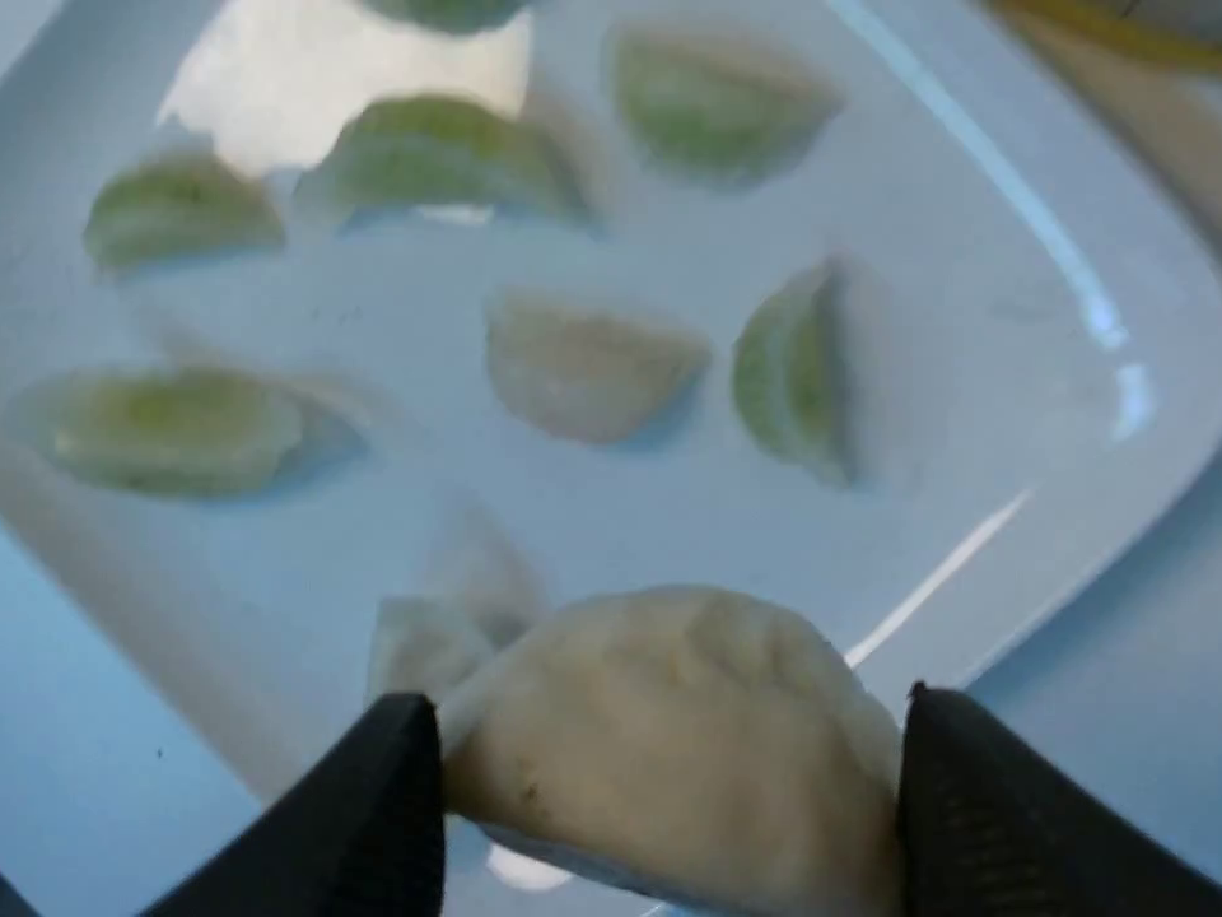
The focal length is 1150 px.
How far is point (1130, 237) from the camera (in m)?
0.22
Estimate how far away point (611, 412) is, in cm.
24.4
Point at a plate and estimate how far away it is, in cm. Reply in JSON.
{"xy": [1045, 335], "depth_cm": 22.6}
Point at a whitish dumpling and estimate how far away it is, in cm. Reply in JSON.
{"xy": [672, 749], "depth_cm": 10.3}
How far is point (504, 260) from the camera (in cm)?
24.8
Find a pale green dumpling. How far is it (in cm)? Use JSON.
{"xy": [180, 208], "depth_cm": 26.1}
